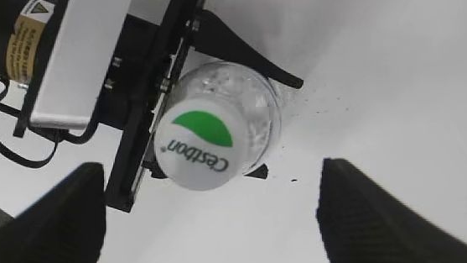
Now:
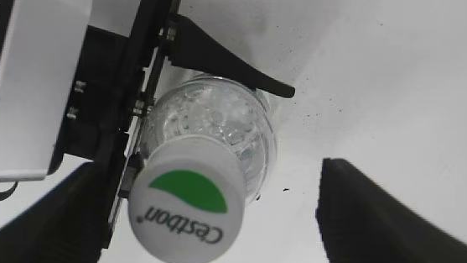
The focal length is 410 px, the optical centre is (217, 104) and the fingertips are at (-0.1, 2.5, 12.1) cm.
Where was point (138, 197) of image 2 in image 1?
[163, 132]
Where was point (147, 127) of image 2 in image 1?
[172, 98]
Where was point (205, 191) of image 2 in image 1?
[217, 129]
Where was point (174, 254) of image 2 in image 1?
[187, 178]
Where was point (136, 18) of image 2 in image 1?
[167, 10]
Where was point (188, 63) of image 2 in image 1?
[209, 50]
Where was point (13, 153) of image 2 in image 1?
[65, 100]
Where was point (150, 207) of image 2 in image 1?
[172, 139]
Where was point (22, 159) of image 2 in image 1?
[72, 105]
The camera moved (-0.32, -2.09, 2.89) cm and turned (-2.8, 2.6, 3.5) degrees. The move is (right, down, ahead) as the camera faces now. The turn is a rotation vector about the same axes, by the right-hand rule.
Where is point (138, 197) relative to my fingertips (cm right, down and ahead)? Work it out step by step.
In image 1: (163, 132)
Lens distortion: small
Corrected for the turn = (163, 132) rotated by (2.8, -2.6, -3.5) degrees = (145, 116)
Disparity in y = 116 - 197 = -81 px
Pixels from centre = 116 - 104 = 12 px
Depth = (focal length * move down - pixels from centre * move ahead) / disparity = (410 * (-2.09) - 12 * 2.89) / (-81) = (-856.9 - 34.68) / (-81) = -891.58 / (-81) = 11.0 cm
Right of the camera = (x - centre x) * depth / focal length = (138 - 217) * 11.0 / 410 = -2.1 cm
Down from the camera = (y - centre y) * depth / focal length = (197 - 104) * 11.0 / 410 = 2.5 cm
From the fingertips = (right, down, depth) - fingertips = (-2.1, 2.5, 11.0) - (-0.1, 2.5, 12.1) = (-2.0, 0.0, -1.1) cm
Is that point where the fingertips would close? maybe
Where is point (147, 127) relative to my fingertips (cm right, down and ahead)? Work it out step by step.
In image 1: (172, 98)
Lens distortion: small
Corrected for the turn = (172, 98) rotated by (2.8, -2.6, -3.5) degrees = (152, 81)
Disparity in y = 81 - 127 = -46 px
Pixels from centre = 81 - 104 = -23 px
Depth = (focal length * move down - pixels from centre * move ahead) / disparity = (410 * (-2.09) - (-23) * 2.89) / (-46) = (-856.9 - (-66.47)) / (-46) = -790.43 / (-46) = 17.2 cm
Right of the camera = (x - centre x) * depth / focal length = (147 - 217) * 17.2 / 410 = -2.9 cm
Down from the camera = (y - centre y) * depth / focal length = (127 - 104) * 17.2 / 410 = 1.0 cm
From the fingertips = (right, down, depth) - fingertips = (-2.9, 1.0, 17.2) - (-0.1, 2.5, 12.1) = (-2.8, -1.5, 5.1) cm
Is that point where the fingertips would close? no
